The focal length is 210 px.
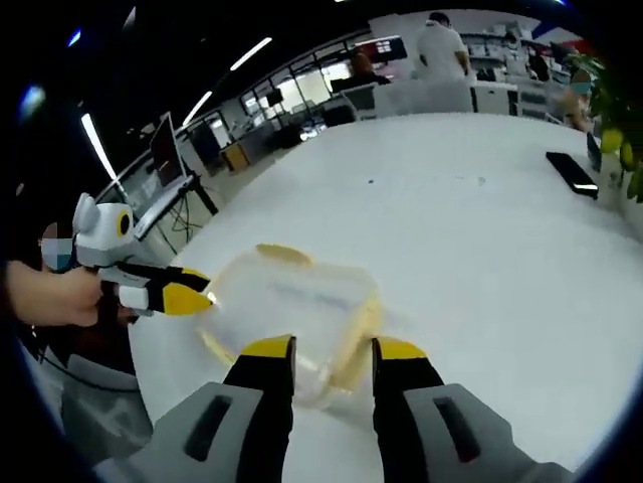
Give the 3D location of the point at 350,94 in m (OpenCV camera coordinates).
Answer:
(0.199, -1.499, 1.736)

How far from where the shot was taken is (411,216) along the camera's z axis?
284mm

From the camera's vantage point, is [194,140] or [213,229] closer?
[213,229]

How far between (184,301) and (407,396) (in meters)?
0.19

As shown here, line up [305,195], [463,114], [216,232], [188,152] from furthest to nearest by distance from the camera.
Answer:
1. [188,152]
2. [463,114]
3. [216,232]
4. [305,195]

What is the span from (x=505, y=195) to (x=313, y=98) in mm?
5329

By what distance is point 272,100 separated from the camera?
12.722 feet

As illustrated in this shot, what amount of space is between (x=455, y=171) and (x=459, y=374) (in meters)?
0.34

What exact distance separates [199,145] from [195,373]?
231.75 inches

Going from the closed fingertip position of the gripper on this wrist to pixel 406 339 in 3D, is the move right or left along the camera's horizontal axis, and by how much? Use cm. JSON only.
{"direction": "right", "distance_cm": 5.7}

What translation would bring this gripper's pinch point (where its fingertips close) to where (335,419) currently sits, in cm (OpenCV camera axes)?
(-0.7, 9.2, 0.8)

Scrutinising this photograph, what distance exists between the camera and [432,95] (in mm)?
655

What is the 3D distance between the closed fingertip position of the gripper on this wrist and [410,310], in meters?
0.09

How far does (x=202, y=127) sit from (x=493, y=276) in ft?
20.23

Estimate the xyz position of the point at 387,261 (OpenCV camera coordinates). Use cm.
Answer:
(6.7, 1.9, 24.4)

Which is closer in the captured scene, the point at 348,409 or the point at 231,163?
the point at 348,409

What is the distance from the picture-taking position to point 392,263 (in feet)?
0.79

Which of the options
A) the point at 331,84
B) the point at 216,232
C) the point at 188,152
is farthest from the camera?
the point at 188,152

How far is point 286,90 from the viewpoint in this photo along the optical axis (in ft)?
13.82

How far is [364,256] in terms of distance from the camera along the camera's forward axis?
26.4cm

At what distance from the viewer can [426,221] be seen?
266mm

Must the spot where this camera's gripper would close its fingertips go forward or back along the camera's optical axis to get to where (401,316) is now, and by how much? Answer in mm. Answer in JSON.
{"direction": "forward", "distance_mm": 61}

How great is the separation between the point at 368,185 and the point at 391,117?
635mm

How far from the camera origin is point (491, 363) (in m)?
0.12

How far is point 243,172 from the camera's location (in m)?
4.40

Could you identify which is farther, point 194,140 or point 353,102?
point 194,140

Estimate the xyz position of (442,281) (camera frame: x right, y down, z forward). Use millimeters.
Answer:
(116, 38, 197)
